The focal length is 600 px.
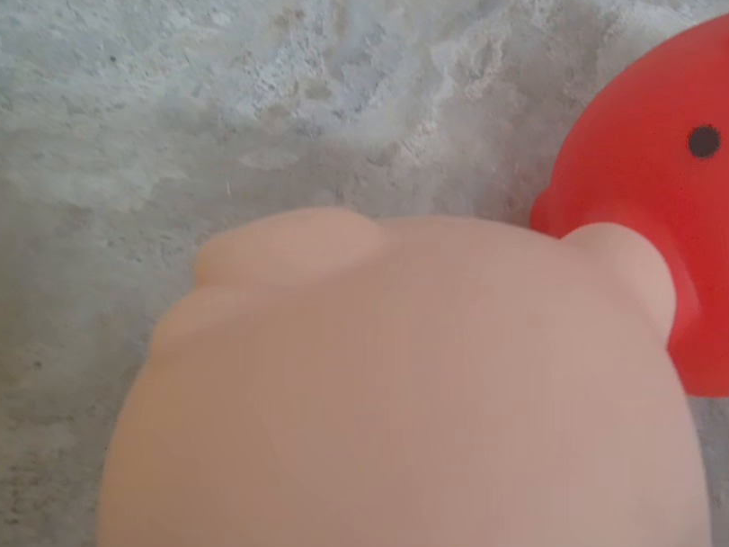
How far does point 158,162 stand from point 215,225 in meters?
0.021

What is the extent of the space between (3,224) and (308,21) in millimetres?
106

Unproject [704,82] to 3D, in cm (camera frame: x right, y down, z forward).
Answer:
(8.4, -4.3, 14.5)

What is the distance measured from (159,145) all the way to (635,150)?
12.6 cm

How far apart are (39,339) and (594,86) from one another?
213 mm

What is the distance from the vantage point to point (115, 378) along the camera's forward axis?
147 millimetres

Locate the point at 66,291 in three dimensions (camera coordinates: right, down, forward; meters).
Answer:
(-0.070, 0.005, 0.150)

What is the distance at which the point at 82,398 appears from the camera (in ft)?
0.470

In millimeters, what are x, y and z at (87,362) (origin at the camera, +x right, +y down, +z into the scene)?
(-64, 20, 146)

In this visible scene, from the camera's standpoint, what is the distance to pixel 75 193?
15.8cm

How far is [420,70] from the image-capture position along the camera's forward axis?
0.212 meters

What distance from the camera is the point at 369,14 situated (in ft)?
0.695

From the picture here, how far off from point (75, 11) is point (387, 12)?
0.313 feet

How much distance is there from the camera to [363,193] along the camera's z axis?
18.9cm

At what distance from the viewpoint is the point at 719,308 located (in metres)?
0.142

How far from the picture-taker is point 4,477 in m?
0.133

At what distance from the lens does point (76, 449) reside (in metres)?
0.139
